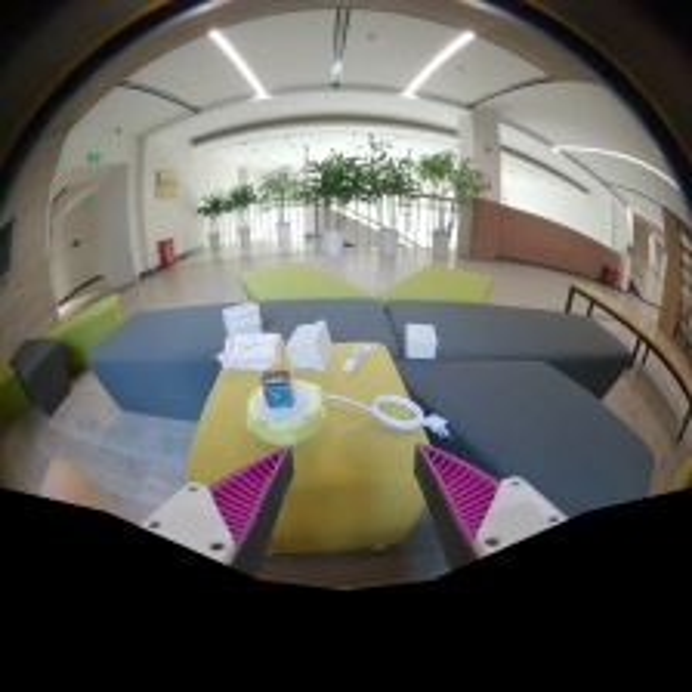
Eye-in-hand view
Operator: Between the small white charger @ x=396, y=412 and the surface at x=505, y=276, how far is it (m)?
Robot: The distance separating the surface at x=505, y=276 and the small white charger @ x=396, y=412 is roughly 3.84 meters.
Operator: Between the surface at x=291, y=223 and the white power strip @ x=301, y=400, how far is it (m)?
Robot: The distance separating the white power strip @ x=301, y=400 and the surface at x=291, y=223 is roughly 5.76 meters.
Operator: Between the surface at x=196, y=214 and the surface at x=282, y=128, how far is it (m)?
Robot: The distance separating the surface at x=282, y=128 and the surface at x=196, y=214 is roughly 2.86 meters.
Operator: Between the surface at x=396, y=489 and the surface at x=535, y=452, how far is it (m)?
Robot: The distance separating the surface at x=535, y=452 and the surface at x=396, y=489 is roughly 0.30 meters.
